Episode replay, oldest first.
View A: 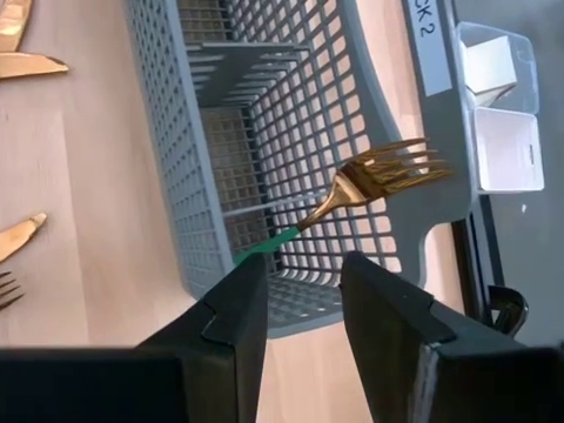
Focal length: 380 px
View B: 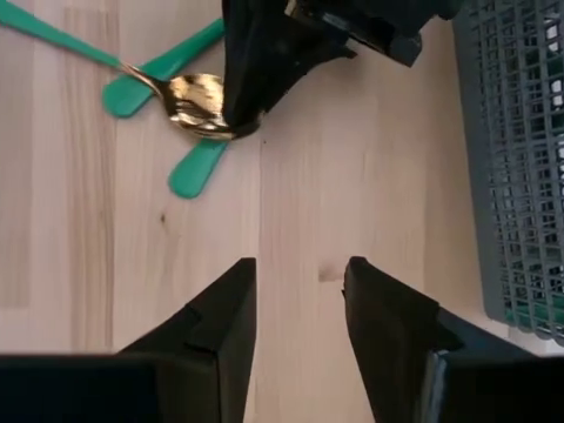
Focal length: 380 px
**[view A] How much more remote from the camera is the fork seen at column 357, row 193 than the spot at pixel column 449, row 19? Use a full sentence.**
The difference in camera distance, the fork seen at column 357, row 193 minus the spot at pixel column 449, row 19, is 4.0 centimetres.

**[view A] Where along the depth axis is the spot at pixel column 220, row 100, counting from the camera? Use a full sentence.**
The picture puts the spot at pixel column 220, row 100 at a depth of 30.4 centimetres.

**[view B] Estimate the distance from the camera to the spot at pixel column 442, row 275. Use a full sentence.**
The depth of the spot at pixel column 442, row 275 is 32.6 centimetres.

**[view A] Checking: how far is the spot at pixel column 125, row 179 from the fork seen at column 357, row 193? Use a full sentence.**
A straight line from the spot at pixel column 125, row 179 to the fork seen at column 357, row 193 would be 18.4 centimetres long.

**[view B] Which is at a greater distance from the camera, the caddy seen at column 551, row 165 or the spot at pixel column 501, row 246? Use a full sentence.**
Between the caddy seen at column 551, row 165 and the spot at pixel column 501, row 246, the more distant from the lens is the spot at pixel column 501, row 246.

